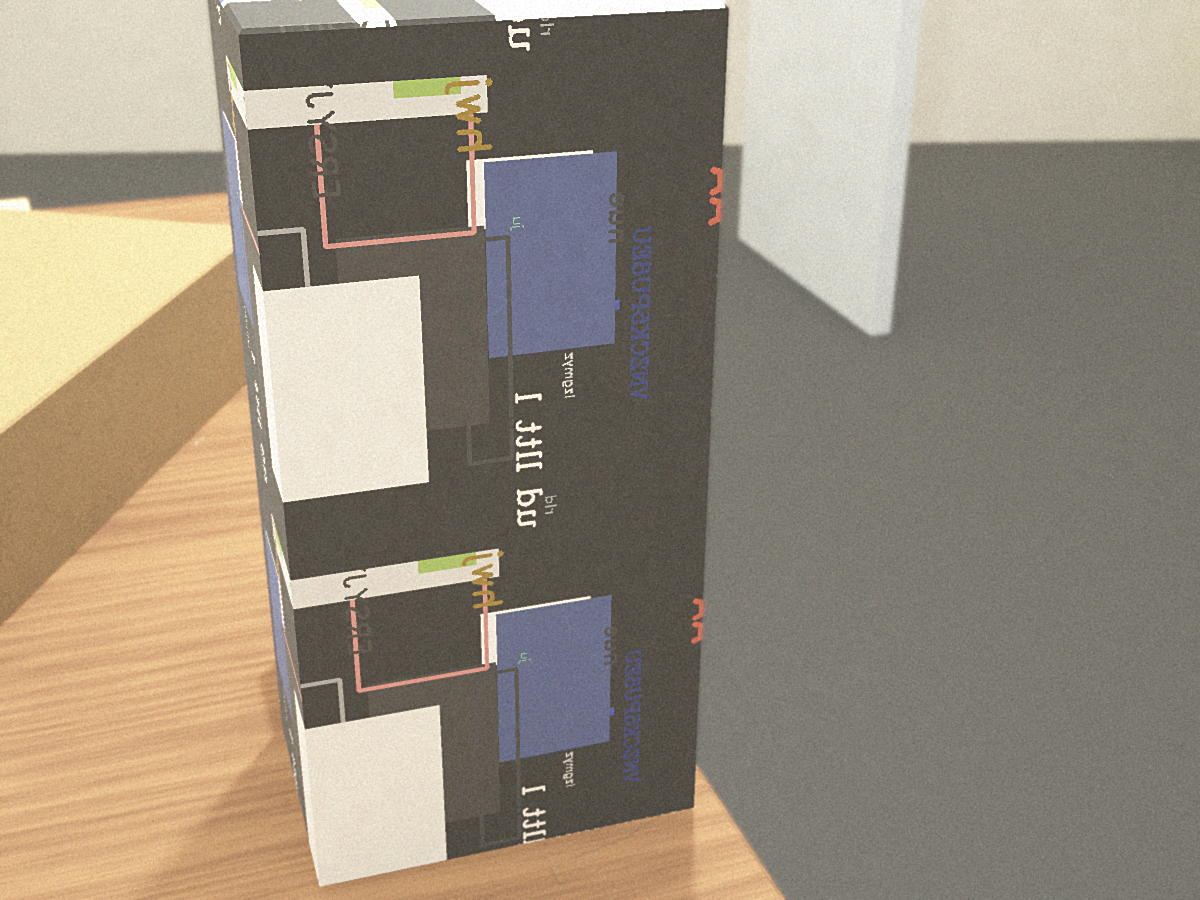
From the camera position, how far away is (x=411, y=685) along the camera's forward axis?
1.009 feet

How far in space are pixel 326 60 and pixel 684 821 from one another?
0.603 ft

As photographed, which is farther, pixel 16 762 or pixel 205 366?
pixel 205 366

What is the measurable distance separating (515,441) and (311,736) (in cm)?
7.3

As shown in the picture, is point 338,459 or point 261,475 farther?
point 261,475

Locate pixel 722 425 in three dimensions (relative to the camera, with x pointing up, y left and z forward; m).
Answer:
(0.033, -0.164, 2.065)

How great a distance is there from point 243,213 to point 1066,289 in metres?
2.416

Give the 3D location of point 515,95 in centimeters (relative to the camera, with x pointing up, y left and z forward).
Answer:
(6.0, 1.4, 26.2)

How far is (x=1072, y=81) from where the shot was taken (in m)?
3.309

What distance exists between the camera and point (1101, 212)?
9.547 feet

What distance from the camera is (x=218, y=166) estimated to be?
3.137 metres

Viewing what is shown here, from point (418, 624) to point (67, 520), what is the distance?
0.590 ft

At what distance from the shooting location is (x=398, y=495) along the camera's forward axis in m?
0.288

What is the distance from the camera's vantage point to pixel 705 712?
1.490 m

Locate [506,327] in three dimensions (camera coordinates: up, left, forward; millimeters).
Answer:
(22, 17, 280)

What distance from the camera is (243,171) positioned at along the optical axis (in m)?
0.269

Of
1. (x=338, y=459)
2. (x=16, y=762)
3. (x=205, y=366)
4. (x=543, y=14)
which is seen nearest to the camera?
(x=543, y=14)

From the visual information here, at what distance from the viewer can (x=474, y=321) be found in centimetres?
27.8

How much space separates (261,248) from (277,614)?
10.3cm

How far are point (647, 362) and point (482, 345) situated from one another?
0.033 m

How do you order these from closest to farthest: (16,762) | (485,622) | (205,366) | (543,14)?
(543,14), (485,622), (16,762), (205,366)

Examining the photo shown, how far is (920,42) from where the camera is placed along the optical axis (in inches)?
127.85
